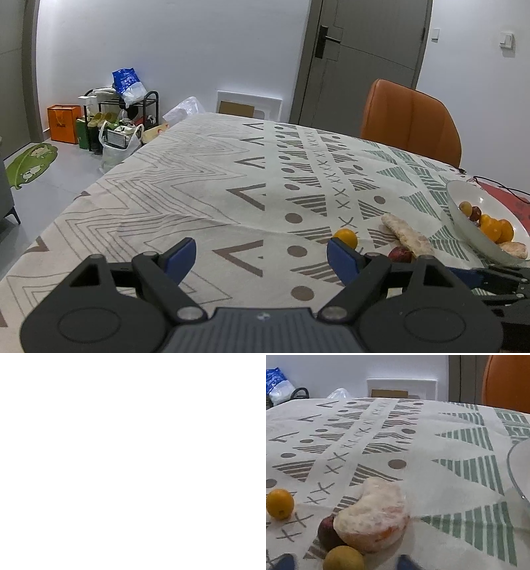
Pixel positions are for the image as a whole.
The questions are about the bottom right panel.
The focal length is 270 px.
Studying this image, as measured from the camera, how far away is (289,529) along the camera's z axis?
195 millimetres

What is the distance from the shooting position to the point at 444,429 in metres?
0.357

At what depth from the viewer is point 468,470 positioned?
26.9cm

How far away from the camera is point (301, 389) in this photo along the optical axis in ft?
5.854

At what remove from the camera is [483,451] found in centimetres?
30.7

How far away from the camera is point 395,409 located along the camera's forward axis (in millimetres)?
453

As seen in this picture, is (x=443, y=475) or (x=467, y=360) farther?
(x=467, y=360)

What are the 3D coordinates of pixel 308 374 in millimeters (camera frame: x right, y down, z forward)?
(-619, -652, 1793)

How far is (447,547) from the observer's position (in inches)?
7.05

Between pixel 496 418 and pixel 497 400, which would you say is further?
pixel 497 400

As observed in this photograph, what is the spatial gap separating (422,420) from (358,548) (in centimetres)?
26.1

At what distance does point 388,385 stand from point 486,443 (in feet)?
4.720

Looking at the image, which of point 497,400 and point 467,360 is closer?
point 497,400

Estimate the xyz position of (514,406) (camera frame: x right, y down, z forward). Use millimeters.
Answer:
(299, -145, 627)

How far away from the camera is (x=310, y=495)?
23.9cm

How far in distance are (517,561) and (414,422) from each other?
25.6 centimetres

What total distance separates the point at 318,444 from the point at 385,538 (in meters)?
0.196
